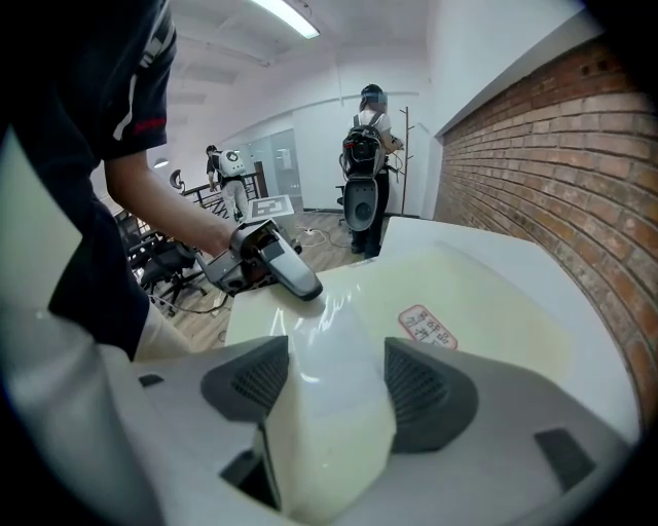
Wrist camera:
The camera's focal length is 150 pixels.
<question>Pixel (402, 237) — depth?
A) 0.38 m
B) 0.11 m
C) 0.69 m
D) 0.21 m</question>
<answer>A</answer>
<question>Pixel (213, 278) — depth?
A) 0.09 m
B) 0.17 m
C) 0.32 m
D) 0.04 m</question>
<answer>B</answer>
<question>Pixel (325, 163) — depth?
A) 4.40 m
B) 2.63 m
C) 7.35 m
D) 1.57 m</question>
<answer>B</answer>
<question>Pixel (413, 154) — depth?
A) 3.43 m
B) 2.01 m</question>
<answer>B</answer>
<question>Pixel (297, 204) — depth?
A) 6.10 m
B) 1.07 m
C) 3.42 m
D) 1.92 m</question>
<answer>C</answer>
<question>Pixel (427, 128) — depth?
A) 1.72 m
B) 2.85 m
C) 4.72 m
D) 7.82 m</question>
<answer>A</answer>
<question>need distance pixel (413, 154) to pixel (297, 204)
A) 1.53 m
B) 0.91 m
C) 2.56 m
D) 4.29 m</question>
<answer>C</answer>
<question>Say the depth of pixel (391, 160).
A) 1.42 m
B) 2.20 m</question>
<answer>B</answer>
